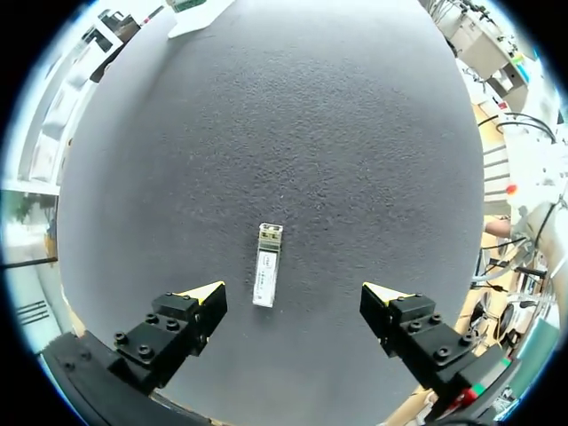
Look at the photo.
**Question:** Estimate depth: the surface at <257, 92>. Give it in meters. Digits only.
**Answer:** 0.127

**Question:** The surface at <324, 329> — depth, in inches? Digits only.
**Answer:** 4.7

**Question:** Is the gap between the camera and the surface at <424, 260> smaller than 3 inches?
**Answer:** No.

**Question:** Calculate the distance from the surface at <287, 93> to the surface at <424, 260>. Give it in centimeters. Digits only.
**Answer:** 17.3

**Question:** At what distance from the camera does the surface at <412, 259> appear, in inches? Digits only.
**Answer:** 4.7

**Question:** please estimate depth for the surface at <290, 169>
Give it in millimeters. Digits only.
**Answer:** 124

